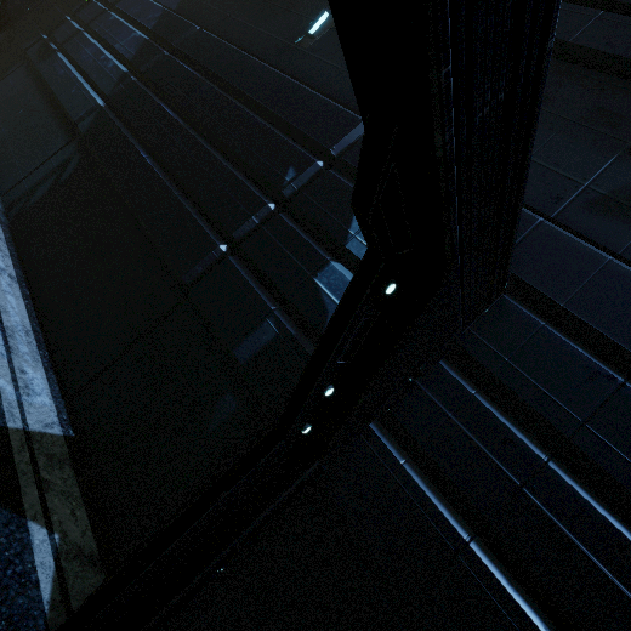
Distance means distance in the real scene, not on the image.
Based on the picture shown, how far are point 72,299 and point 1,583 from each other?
4.11m

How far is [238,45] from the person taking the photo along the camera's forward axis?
7.97 m

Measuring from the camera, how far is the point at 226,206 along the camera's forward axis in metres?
5.77

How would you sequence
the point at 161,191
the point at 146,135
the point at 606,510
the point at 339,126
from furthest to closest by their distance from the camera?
the point at 146,135 → the point at 161,191 → the point at 339,126 → the point at 606,510

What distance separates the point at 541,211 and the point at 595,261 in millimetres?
905

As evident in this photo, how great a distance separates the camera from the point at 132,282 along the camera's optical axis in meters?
6.11

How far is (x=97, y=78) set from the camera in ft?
29.7

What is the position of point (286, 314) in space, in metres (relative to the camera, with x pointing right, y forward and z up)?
(-0.35, 4.82, 0.03)

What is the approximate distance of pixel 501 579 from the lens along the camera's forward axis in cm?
311

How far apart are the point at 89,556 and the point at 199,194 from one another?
477 cm

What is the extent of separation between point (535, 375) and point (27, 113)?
12937mm

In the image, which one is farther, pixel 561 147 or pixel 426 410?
pixel 561 147

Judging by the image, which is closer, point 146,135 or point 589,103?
point 589,103

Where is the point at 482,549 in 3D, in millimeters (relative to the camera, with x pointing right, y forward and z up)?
(1350, 3246, -1866)

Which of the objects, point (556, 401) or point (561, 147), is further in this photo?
point (561, 147)

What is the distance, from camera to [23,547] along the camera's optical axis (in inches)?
149

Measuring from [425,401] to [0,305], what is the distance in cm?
627

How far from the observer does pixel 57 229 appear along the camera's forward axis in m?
7.37

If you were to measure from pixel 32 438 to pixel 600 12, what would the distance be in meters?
9.02

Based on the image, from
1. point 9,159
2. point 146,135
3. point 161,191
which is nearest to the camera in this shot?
point 161,191

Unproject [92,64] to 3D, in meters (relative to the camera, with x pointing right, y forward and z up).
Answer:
(-5.58, 9.46, 6.31)

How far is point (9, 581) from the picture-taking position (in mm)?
3485

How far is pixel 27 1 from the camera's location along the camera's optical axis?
12676 millimetres
